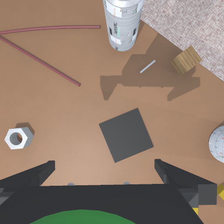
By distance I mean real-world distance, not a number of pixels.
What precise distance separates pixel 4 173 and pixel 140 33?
15.49 inches

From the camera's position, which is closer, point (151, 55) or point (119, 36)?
point (119, 36)

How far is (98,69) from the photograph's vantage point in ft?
0.991

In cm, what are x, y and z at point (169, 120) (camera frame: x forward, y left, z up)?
(29.5, -11.5, -1.6)

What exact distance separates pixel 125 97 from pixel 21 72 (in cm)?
21.4

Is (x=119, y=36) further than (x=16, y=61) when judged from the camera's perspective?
No

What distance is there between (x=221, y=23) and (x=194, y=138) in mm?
982

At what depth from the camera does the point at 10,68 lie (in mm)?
312

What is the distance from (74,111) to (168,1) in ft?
3.265

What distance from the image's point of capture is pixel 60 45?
0.306 metres

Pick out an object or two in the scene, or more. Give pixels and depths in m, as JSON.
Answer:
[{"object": "cube", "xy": [186, 60], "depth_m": 0.260}, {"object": "tile", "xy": [126, 135], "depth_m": 0.297}, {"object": "nut", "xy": [14, 140], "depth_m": 0.303}, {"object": "can", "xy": [122, 22], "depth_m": 0.197}]

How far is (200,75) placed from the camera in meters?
0.291

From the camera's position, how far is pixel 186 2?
897 mm

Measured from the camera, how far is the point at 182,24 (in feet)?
2.950

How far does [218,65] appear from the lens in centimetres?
88.9

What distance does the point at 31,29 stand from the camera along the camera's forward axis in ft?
0.996

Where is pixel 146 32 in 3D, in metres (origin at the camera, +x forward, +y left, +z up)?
(0.296, -0.070, 0.160)
